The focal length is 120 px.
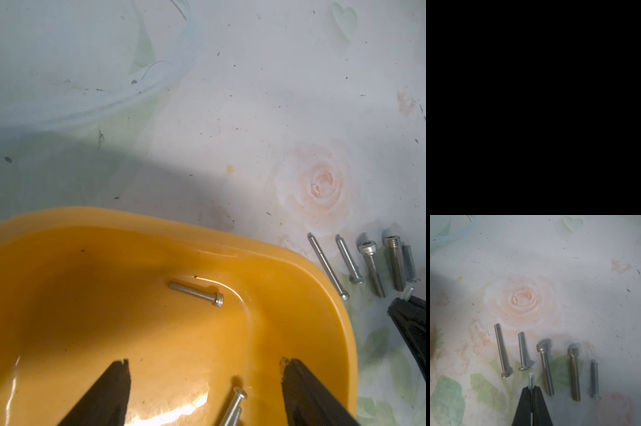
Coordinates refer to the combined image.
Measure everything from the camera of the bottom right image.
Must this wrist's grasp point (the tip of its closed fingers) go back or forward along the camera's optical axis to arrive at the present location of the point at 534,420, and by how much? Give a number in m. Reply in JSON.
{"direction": "back", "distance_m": 0.028}

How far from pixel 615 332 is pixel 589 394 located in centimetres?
7.7

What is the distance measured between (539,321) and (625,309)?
11.5 centimetres

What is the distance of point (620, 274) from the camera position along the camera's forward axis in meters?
0.183

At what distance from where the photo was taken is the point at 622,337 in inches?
5.88

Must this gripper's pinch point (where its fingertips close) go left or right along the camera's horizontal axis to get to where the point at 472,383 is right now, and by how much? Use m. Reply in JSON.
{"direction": "left", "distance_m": 0.059}

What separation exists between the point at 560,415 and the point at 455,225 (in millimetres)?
285

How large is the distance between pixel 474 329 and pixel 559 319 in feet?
0.338

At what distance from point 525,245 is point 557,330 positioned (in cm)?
13.4

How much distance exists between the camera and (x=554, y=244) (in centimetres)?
19.2

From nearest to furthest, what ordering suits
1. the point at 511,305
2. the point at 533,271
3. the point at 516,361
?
the point at 516,361
the point at 511,305
the point at 533,271

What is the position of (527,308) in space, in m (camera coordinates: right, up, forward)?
(-0.010, 0.014, 0.150)

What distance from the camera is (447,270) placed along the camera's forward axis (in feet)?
0.519

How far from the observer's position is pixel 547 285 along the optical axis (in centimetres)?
16.5

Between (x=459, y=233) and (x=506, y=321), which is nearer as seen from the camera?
(x=506, y=321)

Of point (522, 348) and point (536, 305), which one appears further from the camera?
point (536, 305)

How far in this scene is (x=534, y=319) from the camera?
146mm

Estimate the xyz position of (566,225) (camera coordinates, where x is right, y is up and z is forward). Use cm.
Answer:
(5.2, 14.9, 20.9)

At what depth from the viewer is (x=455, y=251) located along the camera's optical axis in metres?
0.170

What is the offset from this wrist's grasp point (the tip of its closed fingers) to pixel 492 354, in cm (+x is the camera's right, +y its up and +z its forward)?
(-4.2, 1.8, 3.4)

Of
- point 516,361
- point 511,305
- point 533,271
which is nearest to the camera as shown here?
point 516,361

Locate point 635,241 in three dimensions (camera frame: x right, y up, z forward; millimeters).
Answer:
(163, 122, 210)

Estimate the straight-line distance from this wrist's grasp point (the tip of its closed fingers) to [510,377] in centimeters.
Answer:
3.5

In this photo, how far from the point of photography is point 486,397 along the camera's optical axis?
0.372 ft

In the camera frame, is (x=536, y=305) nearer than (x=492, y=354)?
No

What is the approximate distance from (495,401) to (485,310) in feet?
0.310

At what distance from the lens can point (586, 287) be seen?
0.170 metres
